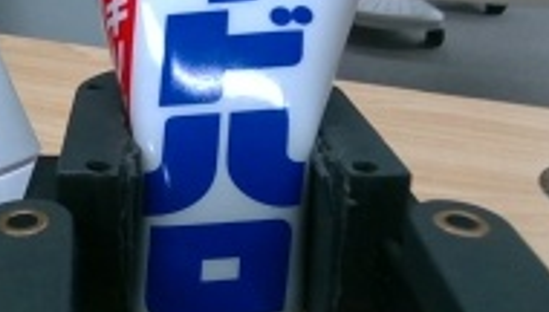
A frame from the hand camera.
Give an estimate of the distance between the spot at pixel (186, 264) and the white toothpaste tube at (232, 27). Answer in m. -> 0.031
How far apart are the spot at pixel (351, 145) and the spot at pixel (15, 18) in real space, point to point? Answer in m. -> 1.581
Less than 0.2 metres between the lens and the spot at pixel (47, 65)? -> no
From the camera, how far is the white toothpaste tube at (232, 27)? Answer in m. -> 0.079
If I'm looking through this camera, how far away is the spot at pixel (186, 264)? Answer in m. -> 0.083
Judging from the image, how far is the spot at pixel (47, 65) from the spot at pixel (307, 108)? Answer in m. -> 0.421
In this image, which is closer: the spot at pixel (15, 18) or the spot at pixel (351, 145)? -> spot at pixel (351, 145)
